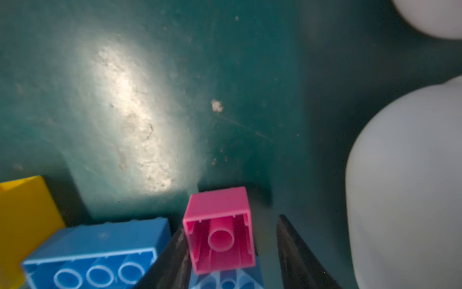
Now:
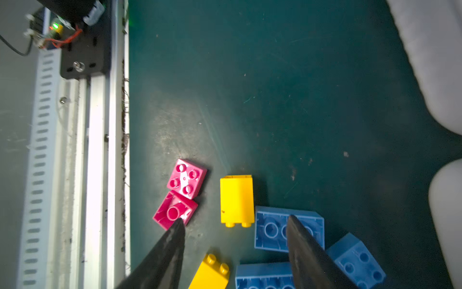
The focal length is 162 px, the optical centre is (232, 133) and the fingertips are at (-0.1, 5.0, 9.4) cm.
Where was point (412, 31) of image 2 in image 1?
out of view
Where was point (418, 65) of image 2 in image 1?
out of view
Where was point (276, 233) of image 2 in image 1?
[79, 282]
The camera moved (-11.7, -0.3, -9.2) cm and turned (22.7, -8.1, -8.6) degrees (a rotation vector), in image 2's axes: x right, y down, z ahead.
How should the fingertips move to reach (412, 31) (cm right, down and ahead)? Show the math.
In image 1: out of view, so can't triangulate
Estimated depth ≈ 17.4 cm
Right of the camera ≈ 19.5 cm
Down from the camera ≈ -10.2 cm
Offset = (right, down, depth) − fingertips = (19.5, -10.2, 17.4) − (-0.1, 5.0, 9.4) = (19.6, -15.2, 8.0) cm
Between the fingers? no
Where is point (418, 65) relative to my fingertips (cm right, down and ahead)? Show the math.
In image 1: out of view, so can't triangulate
Estimated depth ≈ 17.3 cm
Right of the camera ≈ 20.0 cm
Down from the camera ≈ -6.7 cm
Offset = (right, down, depth) − fingertips = (20.0, -6.7, 17.3) − (-0.1, 5.0, 9.4) = (20.1, -11.7, 7.9) cm
Between the fingers? no
